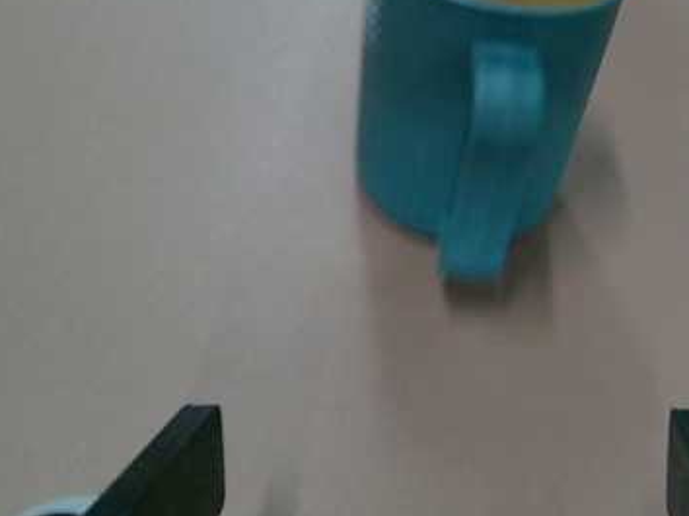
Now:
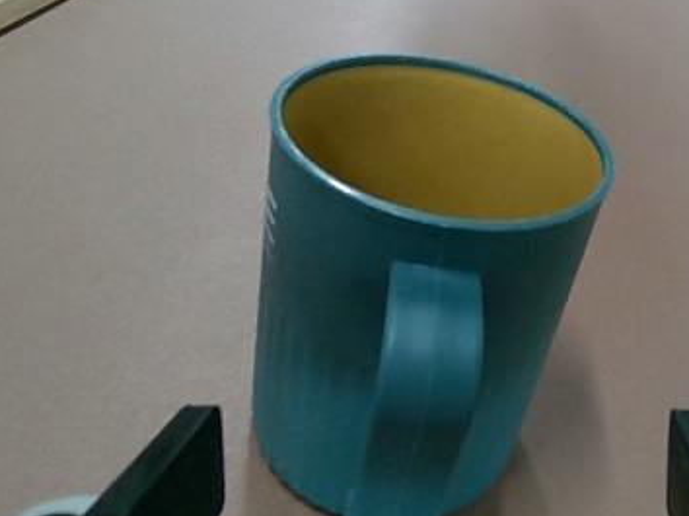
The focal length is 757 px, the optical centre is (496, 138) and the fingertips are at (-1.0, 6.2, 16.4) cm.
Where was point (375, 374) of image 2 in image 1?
[467, 116]
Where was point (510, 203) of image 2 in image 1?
out of view
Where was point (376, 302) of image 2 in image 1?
[460, 73]
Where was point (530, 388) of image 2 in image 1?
[570, 143]
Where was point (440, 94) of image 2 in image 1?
out of view
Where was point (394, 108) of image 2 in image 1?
out of view
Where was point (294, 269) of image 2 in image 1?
[398, 50]
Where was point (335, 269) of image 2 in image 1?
[428, 50]
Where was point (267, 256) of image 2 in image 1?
[369, 46]
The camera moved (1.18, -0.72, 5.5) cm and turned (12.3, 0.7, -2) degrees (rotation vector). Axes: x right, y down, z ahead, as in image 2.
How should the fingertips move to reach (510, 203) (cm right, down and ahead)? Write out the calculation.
Match in image 1: out of view, so can't triangulate
Depth ≈ 20.4 cm
Right of the camera = (x - centre x) · depth / focal length = (510 - 496) · 20.4 / 757 = 0.4 cm
Down from the camera = (y - centre y) · depth / focal length = (203 - 138) · 20.4 / 757 = 1.8 cm
From the fingertips = (right, down, depth) - fingertips = (0.4, 1.8, 20.4) - (-1.0, 6.2, 16.4) = (1.4, -4.4, 4.0) cm
Between the fingers? no
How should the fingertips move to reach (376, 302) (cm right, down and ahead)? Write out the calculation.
Match in image 1: (460, 73)
Lens distortion: small
With the camera's turn undone = (460, 73) rotated by (-12.3, -0.7, 2) degrees = (450, 235)
Parallax in x = 450 - 376 = 74 px
Pixels from centre = 450 - 496 = -46 px
Depth = (focal length · move right - pixels from centre · move ahead) / parallax = (757 · 1.18 - (-46) · 5.5) / 74 = (893.26 - (-253)) / 74 = 1146.26 / 74 = 15.5 cm
Right of the camera = (x - centre x) · depth / focal length = (376 - 496) · 15.5 / 757 = -2.5 cm
Down from the camera = (y - centre y) · depth / focal length = (302 - 138) · 15.5 / 757 = 3.4 cm
From the fingertips = (right, down, depth) - fingertips = (-2.5, 3.4, 15.5) - (-1.0, 6.2, 16.4) = (-1.5, -2.8, -0.9) cm
Between the fingers? no
